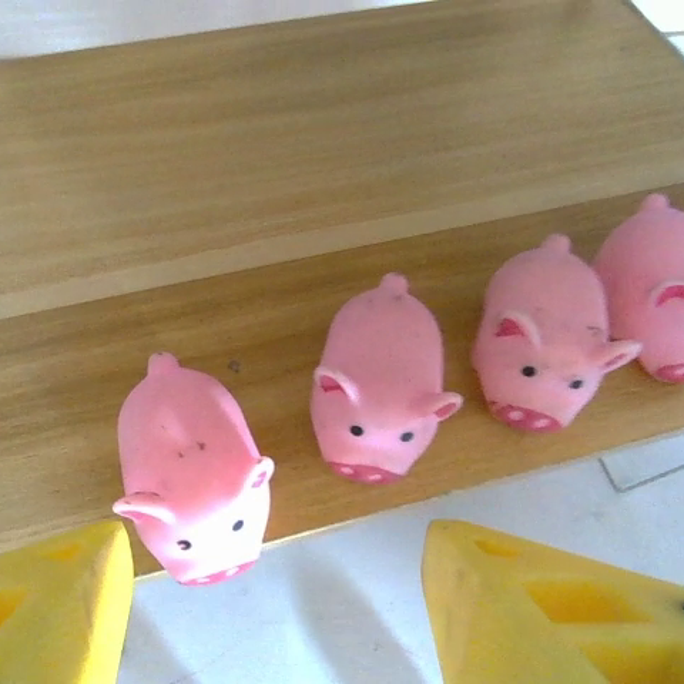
2 cm wide hole, the pink figurines pass or not
Return a boolean.
=> false
Find the depth of the pink figurines. Tell me briefly.
=> Around 12.5 cm.
